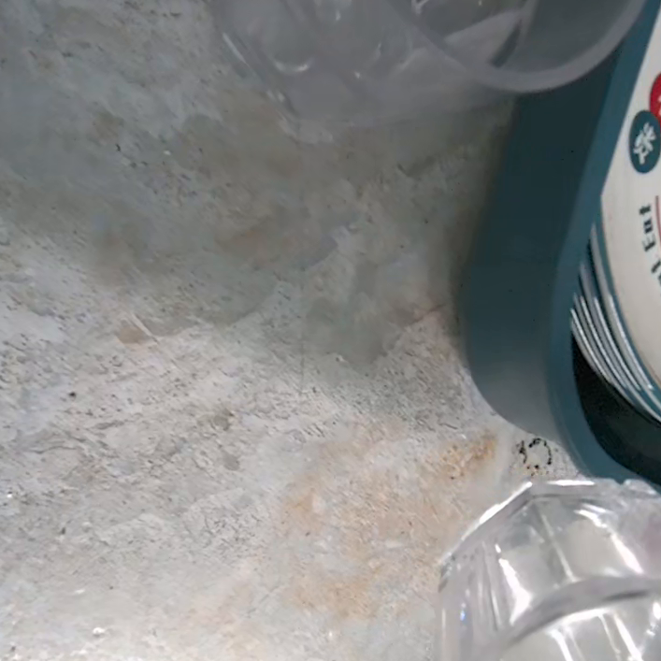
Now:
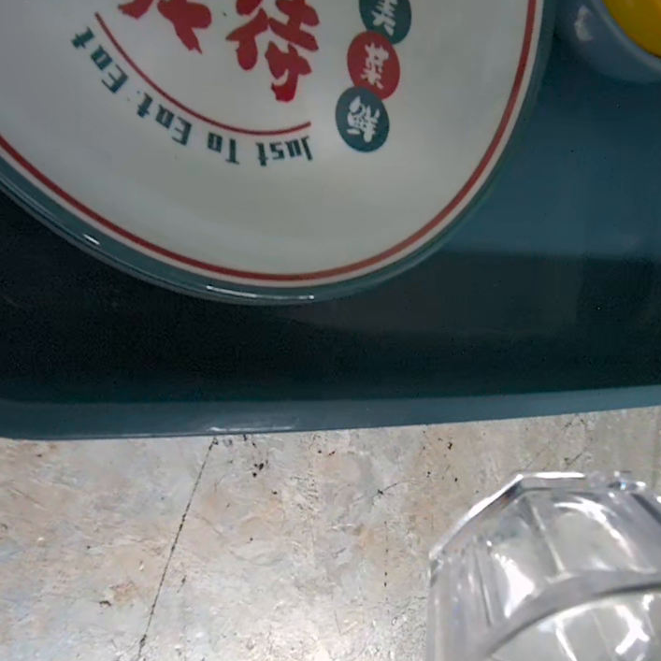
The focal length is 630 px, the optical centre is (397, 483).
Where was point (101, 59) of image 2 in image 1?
[648, 226]
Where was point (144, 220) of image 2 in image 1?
[647, 348]
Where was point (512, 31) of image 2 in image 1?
out of view
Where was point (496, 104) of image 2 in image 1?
out of view
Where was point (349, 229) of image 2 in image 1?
out of view
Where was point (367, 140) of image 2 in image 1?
out of view
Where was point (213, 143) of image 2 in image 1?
out of view
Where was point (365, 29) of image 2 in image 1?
out of view
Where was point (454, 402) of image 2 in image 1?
out of view
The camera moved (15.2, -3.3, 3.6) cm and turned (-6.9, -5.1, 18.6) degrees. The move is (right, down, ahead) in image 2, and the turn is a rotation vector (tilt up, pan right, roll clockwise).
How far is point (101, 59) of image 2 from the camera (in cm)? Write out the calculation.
Match in image 1: (648, 226)
Lens distortion: small, but non-square pixels can throw off triangulation
Estimated depth ≈ 16.9 cm
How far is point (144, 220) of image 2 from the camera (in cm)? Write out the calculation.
Match in image 1: (647, 348)
Lens distortion: small, but non-square pixels can throw off triangulation
Estimated depth ≈ 17.0 cm
